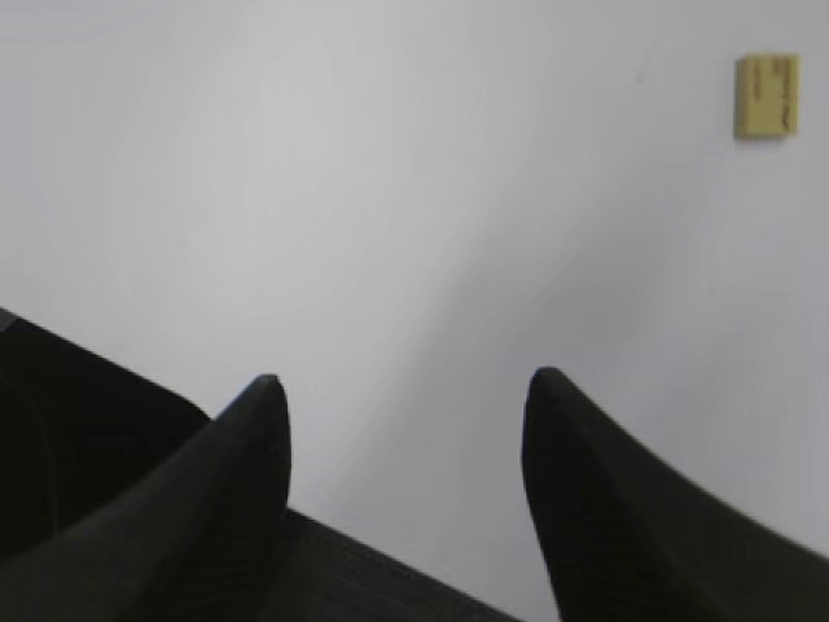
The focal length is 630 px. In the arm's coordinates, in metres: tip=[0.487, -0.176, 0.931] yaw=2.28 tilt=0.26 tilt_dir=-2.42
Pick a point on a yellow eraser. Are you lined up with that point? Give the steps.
Yellow eraser: pixel (767, 77)
Where the gripper would land: (406, 286)
Gap right in the picture ≈ 0.144 m
Gap up in the picture ≈ 0.083 m
Picture right, in the arm's axes = (cos(yaw), sin(yaw)) = (cos(2.28), sin(2.28)) = (-0.651, 0.759)
Picture up, in the arm's axes = (-sin(yaw), cos(yaw)) = (-0.759, -0.651)
Move = gap right * picture right + gap up * picture up = 0.144 * (-0.651, 0.759) + 0.083 * (-0.759, -0.651) = (-0.157, 0.055) m
Target = tip + move = (0.487, -0.176) + (-0.157, 0.055) = (0.330, -0.121) m
Length of the move = sqrt((-0.157)^2 + 0.055^2) = 0.166 m
Lined up (within 0.02 m)? 0.166 >= 0.02, so no
